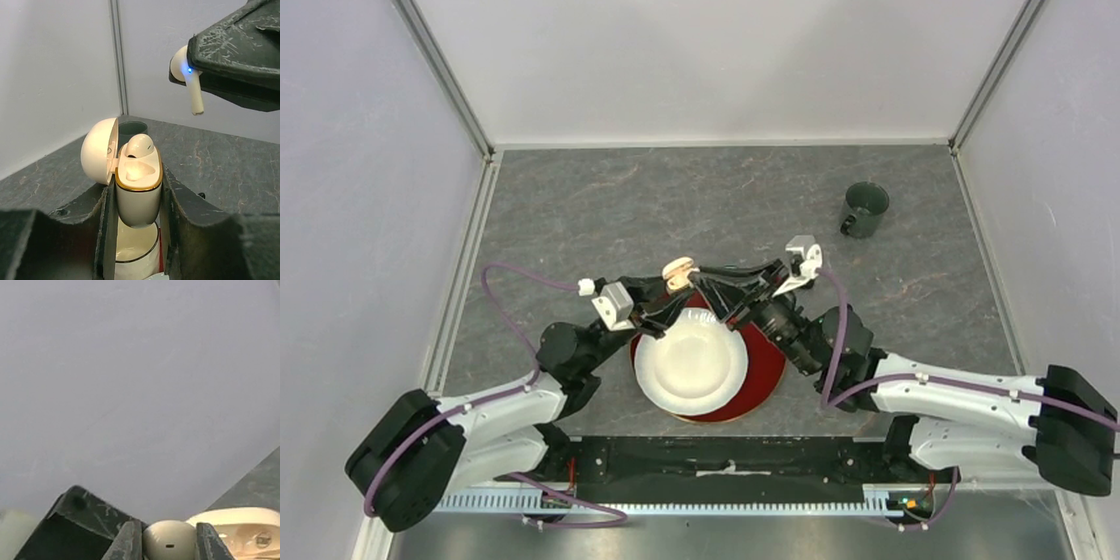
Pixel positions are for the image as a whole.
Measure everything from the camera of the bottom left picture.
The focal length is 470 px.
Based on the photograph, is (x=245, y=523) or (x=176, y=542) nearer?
(x=176, y=542)

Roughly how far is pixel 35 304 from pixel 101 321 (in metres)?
0.099

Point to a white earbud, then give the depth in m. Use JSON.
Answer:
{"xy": [162, 541], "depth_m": 0.141}

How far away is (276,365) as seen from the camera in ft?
2.881

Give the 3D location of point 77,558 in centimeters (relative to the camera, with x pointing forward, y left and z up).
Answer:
(22.4, 3.0, -6.7)

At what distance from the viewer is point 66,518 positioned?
0.225 meters

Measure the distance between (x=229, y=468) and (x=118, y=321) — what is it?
13.04 inches

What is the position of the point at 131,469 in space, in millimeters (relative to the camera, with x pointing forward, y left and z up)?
(775, 13, -82)

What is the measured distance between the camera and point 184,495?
823 mm

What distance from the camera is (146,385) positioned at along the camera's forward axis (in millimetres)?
772

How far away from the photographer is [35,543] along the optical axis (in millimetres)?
221

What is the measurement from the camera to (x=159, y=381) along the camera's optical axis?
780 mm

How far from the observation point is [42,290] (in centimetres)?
69.1

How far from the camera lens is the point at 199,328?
80.0 centimetres

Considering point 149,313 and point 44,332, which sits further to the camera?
point 149,313

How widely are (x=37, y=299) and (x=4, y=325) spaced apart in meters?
0.060

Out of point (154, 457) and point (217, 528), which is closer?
point (217, 528)

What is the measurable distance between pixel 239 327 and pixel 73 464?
0.374 meters
